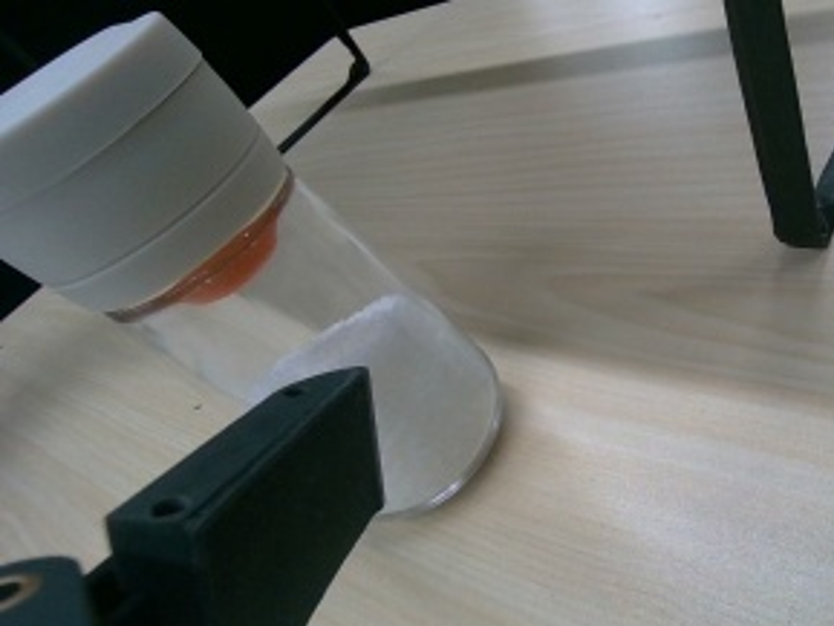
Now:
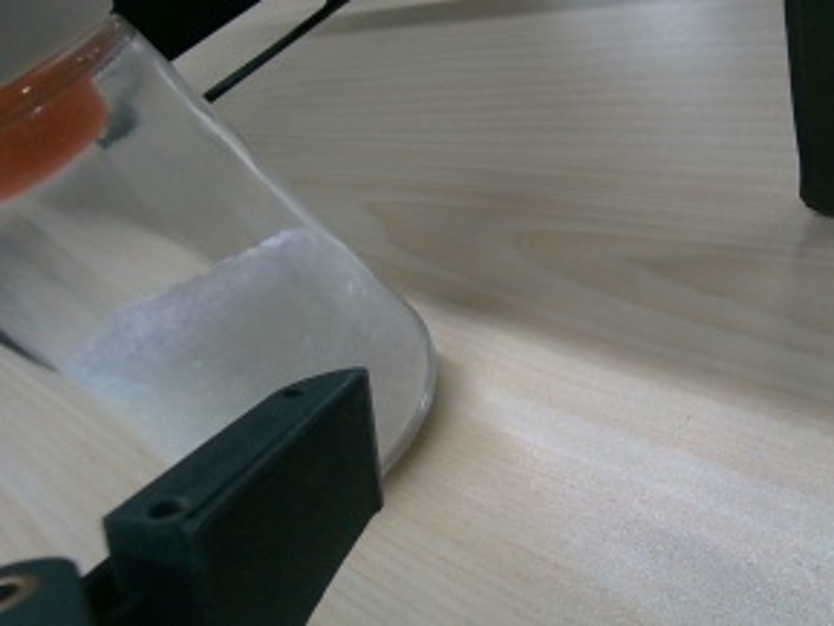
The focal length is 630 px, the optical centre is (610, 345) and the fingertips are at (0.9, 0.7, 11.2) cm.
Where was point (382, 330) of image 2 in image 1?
[464, 366]
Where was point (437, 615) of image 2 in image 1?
[527, 574]
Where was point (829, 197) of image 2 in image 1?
[795, 232]
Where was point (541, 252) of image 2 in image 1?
[571, 292]
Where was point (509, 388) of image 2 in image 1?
[560, 402]
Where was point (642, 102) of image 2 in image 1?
[638, 159]
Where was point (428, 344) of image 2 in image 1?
[494, 374]
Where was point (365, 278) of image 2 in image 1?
[448, 328]
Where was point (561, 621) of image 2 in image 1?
[621, 566]
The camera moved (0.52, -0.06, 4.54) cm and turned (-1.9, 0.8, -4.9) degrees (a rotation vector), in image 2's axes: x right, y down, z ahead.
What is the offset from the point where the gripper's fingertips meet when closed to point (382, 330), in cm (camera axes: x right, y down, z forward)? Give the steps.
Same point in image 1: (464, 366)
Lens distortion: small
With the camera's turn undone = (464, 366) rotated by (1.9, -0.8, 4.9) degrees = (454, 332)
Shift in x = 454 - 382 = 72 px
Pixels from centre = 454 - 610 = -156 px
Depth = (focal length × move right - pixels from centre × move ahead) / shift = (630 × 0.52 - (-156) × 4.54) / 72 = (327.6 - (-708.24)) / 72 = 1035.84 / 72 = 14.4 cm
Right of the camera = (x - centre x) × depth / focal length = (382 - 610) × 14.4 / 630 = -5.2 cm
Down from the camera = (y - centre y) × depth / focal length = (330 - 345) × 14.4 / 630 = -0.3 cm
From the fingertips = (right, down, depth) - fingertips = (-5.2, -0.3, 14.4) - (0.9, 0.7, 11.2) = (-6.1, -1.0, 3.2) cm
Between the fingers? no
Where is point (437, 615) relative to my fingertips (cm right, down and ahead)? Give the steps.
Same point in image 1: (527, 574)
Lens distortion: small
With the camera's turn undone = (527, 574) rotated by (1.9, -0.8, 4.9) degrees = (501, 543)
Shift in y = 543 - 615 = -72 px
Pixels from centre = 543 - 345 = 198 px
Depth = (focal length × move down - pixels from centre × move ahead) / shift = (630 × (-0.06) - 198 × 4.54) / (-72) = (-37.8 - 898.92) / (-72) = -936.72 / (-72) = 13.0 cm
Right of the camera = (x - centre x) × depth / focal length = (437 - 610) × 13.0 / 630 = -3.6 cm
Down from the camera = (y - centre y) × depth / focal length = (615 - 345) × 13.0 / 630 = 5.6 cm
From the fingertips = (right, down, depth) - fingertips = (-3.6, 5.6, 13.0) - (0.9, 0.7, 11.2) = (-4.5, 4.9, 1.8) cm
Between the fingers? no
